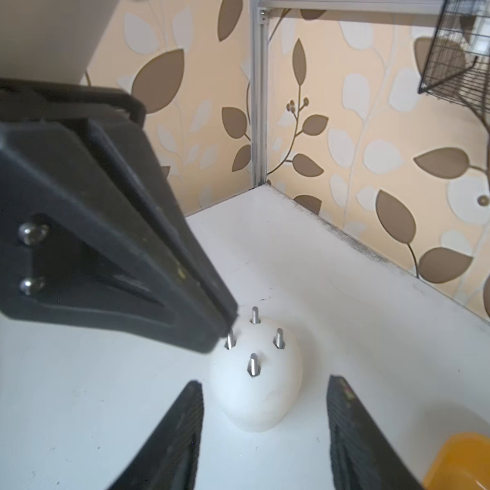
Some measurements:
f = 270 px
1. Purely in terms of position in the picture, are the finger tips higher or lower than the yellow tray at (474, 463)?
higher
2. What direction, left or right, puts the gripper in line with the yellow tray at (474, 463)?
right
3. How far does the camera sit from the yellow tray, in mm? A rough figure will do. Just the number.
311
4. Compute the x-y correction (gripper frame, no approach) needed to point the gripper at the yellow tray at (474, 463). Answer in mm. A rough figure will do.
right: 239, then down: 264
